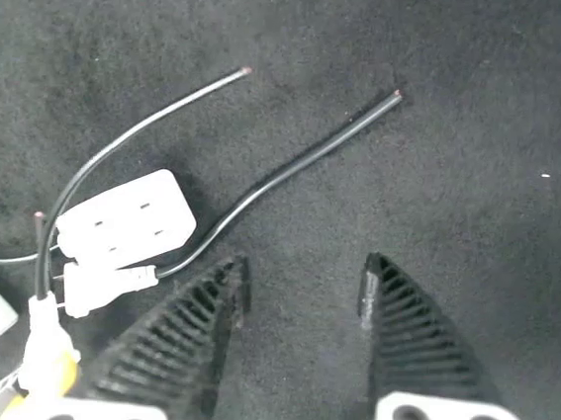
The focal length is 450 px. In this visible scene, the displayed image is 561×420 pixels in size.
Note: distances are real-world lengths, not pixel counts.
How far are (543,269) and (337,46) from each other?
0.119 metres

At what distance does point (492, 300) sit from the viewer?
187 mm

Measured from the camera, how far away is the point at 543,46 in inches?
6.16

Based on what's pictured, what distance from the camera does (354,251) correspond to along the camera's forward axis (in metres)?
0.187

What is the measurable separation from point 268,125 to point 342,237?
2.18 inches

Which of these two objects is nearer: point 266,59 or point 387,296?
point 387,296

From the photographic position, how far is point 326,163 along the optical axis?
0.178 metres

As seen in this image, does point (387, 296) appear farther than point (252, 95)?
No

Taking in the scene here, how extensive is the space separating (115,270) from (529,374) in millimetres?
184

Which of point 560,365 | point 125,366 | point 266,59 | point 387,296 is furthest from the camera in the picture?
point 560,365

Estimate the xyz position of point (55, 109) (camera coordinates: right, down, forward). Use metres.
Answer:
(-0.091, -0.041, 0.184)

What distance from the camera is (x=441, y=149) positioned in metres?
0.171

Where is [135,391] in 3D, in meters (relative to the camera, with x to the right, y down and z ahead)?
(-0.027, 0.033, 0.083)

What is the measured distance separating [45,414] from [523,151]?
0.553 feet

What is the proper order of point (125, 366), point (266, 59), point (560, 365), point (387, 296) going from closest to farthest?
point (125, 366) < point (387, 296) < point (266, 59) < point (560, 365)

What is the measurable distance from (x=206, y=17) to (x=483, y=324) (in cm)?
16.6

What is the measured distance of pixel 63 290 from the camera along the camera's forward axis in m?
0.210

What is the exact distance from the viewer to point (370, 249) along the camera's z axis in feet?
0.611

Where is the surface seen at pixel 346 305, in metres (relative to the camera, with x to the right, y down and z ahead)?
(0.029, 0.042, 0.195)

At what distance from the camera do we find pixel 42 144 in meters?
0.189

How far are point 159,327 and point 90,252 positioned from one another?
97 millimetres

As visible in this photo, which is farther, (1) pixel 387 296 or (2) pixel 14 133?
(2) pixel 14 133

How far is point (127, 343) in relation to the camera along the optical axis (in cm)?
9.4
